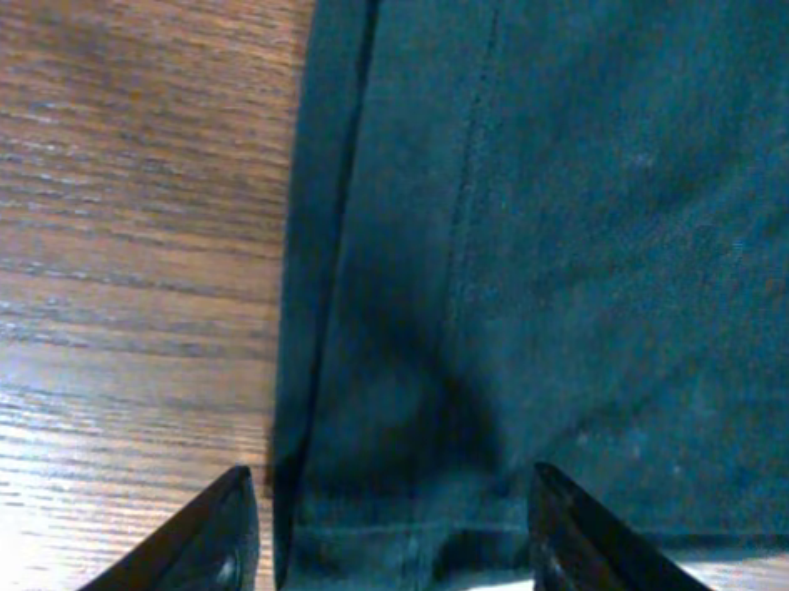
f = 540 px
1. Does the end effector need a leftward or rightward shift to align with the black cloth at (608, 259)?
right
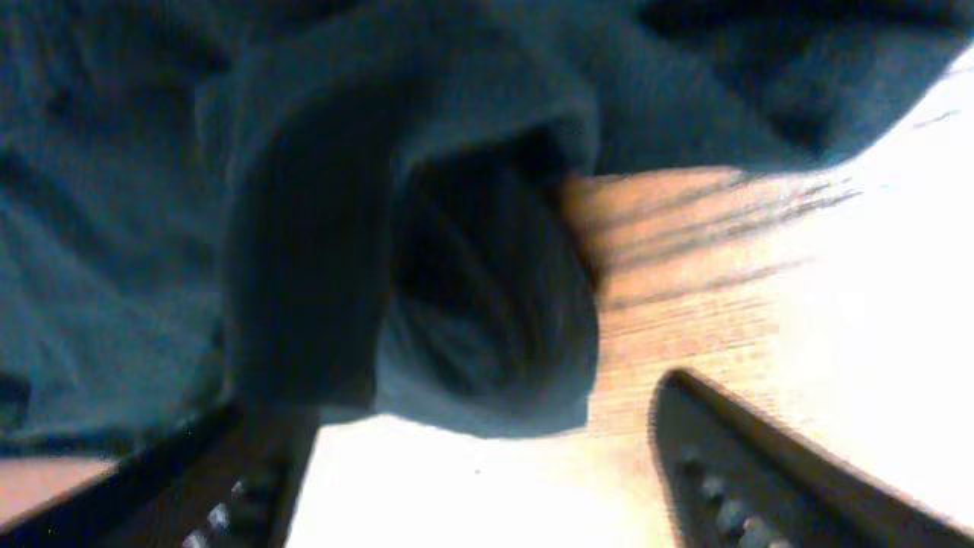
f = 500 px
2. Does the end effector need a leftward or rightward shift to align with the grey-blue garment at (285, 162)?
left
